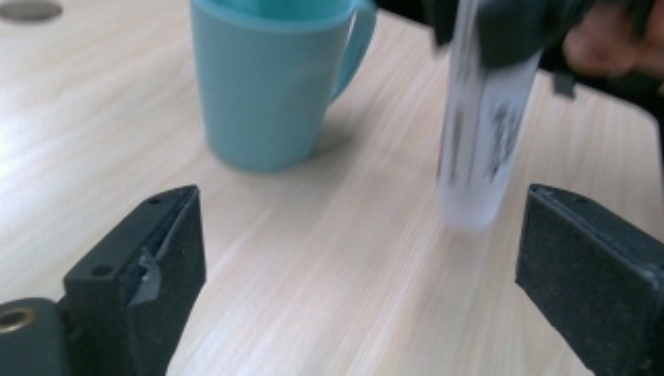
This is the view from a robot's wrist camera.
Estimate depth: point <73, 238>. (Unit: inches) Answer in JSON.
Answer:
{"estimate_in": 8.7}
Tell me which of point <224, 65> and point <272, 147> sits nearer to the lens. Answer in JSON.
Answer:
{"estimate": "point <224, 65>"}
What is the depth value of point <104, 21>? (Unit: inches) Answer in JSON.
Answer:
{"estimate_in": 14.6}
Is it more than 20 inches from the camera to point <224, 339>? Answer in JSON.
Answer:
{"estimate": false}
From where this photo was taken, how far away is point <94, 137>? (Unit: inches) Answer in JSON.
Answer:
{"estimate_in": 10.8}
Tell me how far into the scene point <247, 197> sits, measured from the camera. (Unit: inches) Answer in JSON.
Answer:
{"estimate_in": 10.3}
